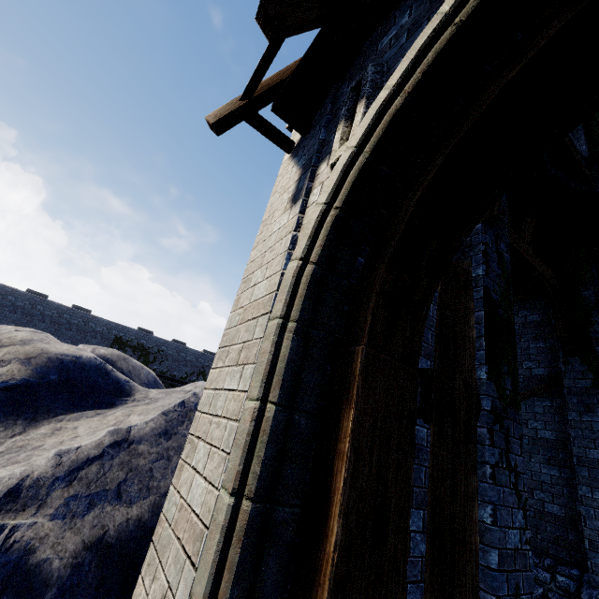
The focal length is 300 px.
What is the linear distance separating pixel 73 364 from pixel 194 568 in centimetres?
336

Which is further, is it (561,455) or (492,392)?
(561,455)

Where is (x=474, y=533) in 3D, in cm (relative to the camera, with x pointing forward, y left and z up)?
(123, -72, -96)

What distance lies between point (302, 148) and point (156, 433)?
3589 mm

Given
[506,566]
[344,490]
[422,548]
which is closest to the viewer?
[344,490]

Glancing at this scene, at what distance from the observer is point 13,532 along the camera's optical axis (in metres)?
2.00

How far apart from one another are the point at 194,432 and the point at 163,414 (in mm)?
1550

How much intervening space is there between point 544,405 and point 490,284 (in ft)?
18.3

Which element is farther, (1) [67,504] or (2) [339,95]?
(2) [339,95]

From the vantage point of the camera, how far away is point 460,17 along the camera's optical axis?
134 centimetres

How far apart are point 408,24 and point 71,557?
4697 mm

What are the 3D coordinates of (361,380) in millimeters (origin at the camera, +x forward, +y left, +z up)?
(1319, -274, -357)

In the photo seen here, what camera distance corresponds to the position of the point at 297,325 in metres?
1.45

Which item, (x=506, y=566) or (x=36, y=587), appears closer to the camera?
(x=36, y=587)

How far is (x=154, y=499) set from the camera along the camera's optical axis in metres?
2.81

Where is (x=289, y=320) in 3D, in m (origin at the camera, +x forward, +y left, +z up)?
(1.49, 0.05, -0.10)

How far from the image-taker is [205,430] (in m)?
2.25

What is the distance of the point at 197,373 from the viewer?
23750mm

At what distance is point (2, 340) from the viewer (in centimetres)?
351

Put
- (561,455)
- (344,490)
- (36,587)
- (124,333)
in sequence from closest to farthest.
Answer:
(344,490), (36,587), (561,455), (124,333)

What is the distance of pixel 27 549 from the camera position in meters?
1.98

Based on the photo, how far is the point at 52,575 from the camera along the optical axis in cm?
198

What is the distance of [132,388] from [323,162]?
4201mm
